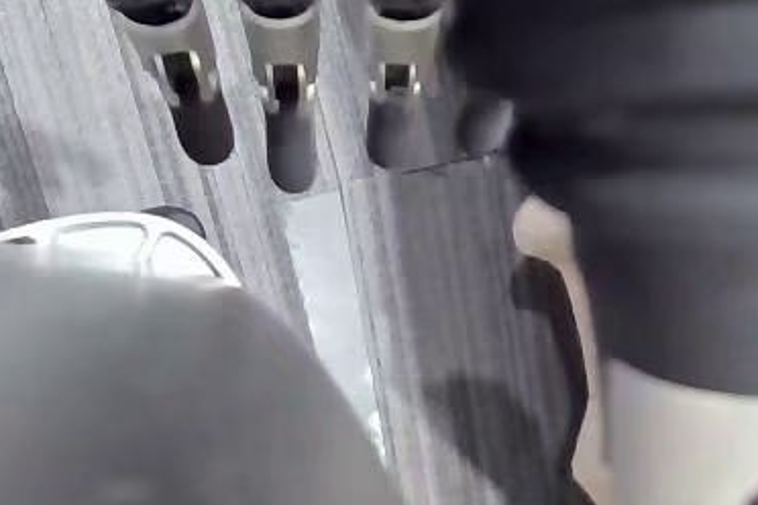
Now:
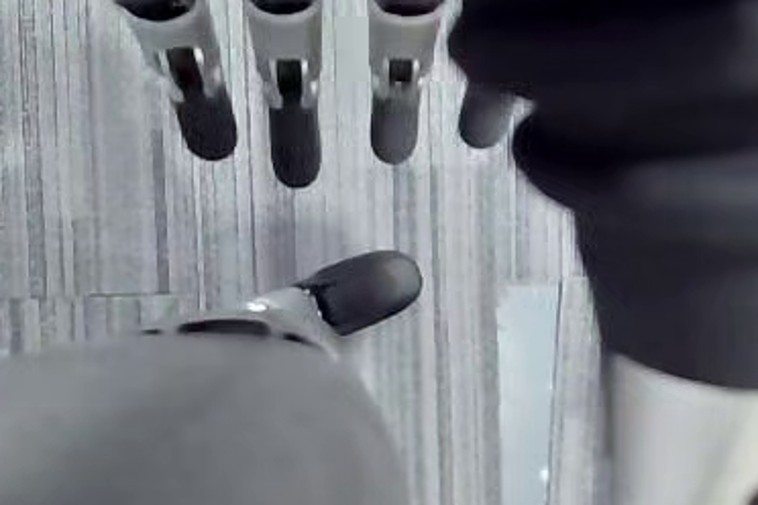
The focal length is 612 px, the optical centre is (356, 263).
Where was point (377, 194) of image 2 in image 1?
[131, 131]
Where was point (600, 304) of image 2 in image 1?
on the gripper
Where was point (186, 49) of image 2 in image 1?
on the gripper
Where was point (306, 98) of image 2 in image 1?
on the gripper
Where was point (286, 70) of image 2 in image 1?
on the gripper
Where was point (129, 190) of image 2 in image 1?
out of view
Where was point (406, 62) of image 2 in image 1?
on the gripper
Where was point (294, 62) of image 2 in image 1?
on the gripper
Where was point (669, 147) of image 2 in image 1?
on the gripper
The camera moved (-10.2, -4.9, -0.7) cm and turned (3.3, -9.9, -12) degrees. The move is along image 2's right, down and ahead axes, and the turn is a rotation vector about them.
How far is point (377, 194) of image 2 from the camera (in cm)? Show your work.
Match in image 1: (131, 131)
Lens distortion: small
With the camera's turn undone = (131, 131) rotated by (-3.3, 9.9, 12) degrees = (273, 141)
Parallax in x = 273 - 377 = -104 px
Pixels from centre = 273 - 356 = -83 px
Depth = (focal length * move right - pixels from centre * move ahead) / parallax = (612 * (-10.2) - (-83) * (-0.7)) / (-104) = (-6242.4 - 58.1) / (-104) = -6300.5 / (-104) = 60.6 cm
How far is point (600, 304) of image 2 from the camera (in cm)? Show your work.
Match in image 1: it moves with the camera, so can't triangulate
Depth ~ 7.8 cm
